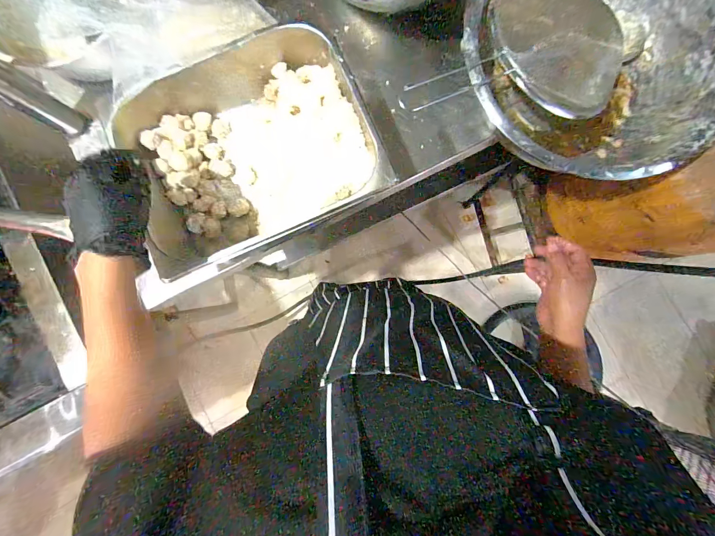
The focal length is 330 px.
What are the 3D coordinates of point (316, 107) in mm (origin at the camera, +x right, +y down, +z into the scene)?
(-57, -224, 455)

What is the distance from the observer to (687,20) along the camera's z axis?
444mm

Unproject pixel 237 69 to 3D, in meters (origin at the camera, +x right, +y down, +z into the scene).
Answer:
(-0.171, -0.282, 0.464)

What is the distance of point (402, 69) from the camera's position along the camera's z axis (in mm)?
527

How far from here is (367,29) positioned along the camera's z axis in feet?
1.686

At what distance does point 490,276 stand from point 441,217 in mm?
300

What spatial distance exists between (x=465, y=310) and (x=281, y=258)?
2.330 ft

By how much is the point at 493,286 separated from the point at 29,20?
138.2 cm

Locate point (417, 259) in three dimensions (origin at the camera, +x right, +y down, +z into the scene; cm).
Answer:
(23.5, -3.2, 128.7)

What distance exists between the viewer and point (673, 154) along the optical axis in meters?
0.401

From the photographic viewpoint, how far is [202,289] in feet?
4.106

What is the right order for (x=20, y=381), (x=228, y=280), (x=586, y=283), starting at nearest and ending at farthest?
(x=586, y=283) < (x=20, y=381) < (x=228, y=280)

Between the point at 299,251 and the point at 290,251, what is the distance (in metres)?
0.037

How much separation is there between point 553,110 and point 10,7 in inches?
33.10

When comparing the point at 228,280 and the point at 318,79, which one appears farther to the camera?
the point at 228,280

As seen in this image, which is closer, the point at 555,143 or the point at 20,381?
the point at 555,143

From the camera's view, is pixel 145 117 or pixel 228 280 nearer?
pixel 145 117

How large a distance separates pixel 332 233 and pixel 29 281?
86.3 cm

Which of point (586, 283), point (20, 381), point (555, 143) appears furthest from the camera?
point (20, 381)

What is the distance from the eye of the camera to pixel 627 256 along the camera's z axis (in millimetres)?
649

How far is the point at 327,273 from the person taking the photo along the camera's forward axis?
1.326m

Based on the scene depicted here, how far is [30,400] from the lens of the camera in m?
0.562

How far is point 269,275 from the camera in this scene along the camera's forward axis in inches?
46.10
